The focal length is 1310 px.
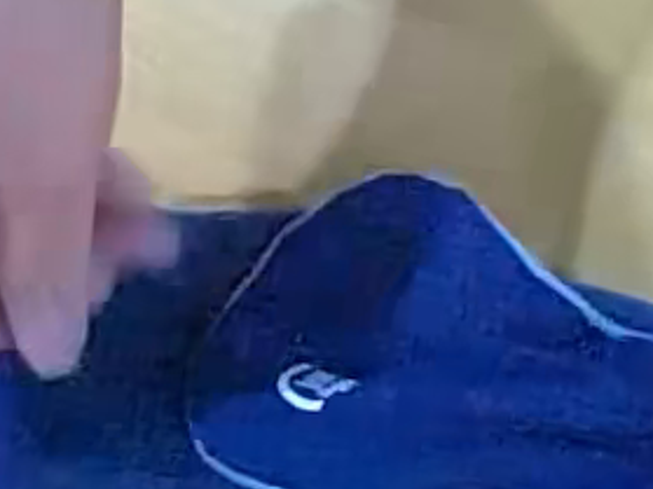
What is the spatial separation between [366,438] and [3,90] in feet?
0.46

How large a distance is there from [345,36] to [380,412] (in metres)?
0.13

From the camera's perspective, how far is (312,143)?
0.44 meters

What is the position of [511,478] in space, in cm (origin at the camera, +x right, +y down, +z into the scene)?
(5.4, 6.8, 37.6)

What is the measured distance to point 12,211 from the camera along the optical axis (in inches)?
12.71

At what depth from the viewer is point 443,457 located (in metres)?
0.38

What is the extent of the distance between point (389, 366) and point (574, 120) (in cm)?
10.9

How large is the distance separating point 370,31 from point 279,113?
41 millimetres

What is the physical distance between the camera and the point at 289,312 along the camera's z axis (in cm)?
38.8

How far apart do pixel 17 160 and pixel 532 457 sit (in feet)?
0.55

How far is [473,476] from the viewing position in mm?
376

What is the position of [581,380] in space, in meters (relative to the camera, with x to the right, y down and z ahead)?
(0.076, 0.040, 0.382)

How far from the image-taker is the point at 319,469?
1.226 ft

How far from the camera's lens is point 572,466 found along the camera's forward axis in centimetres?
37.5

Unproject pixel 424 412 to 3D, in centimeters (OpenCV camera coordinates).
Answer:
(2.9, 4.9, 38.2)

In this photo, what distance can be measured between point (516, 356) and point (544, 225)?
0.185 feet

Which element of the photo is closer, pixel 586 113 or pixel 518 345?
pixel 518 345

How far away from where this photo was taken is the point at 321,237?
39.4 cm

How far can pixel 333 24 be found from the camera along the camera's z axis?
1.456 feet
